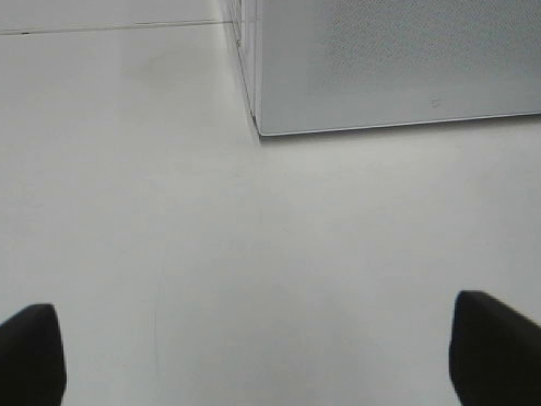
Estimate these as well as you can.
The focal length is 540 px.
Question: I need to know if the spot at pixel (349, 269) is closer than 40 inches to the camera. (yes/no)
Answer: yes

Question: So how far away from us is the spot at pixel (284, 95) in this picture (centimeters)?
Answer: 50 centimeters

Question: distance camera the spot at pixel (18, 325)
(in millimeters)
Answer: 103 millimeters

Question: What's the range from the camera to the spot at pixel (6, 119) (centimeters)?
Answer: 55 centimeters

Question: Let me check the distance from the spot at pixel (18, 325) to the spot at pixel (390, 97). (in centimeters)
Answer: 46 centimeters

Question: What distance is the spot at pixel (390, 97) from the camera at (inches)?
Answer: 20 inches

